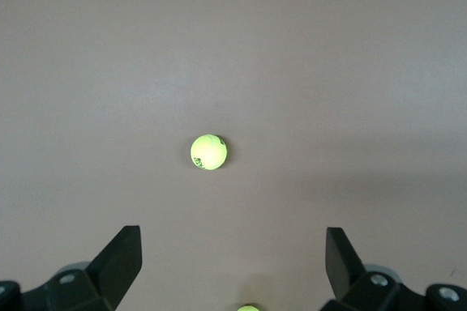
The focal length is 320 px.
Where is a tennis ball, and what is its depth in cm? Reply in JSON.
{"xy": [207, 149], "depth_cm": 58.4}
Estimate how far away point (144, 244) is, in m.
0.66
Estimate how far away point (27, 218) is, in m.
0.67
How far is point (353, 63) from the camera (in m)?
0.62
